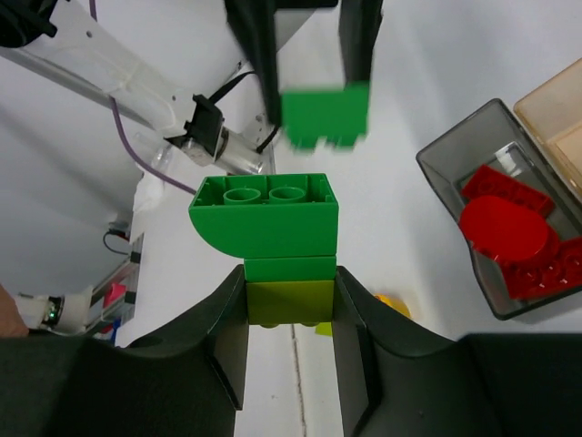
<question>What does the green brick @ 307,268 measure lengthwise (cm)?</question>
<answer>3.1</answer>
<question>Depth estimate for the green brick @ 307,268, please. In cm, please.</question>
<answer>12.4</answer>
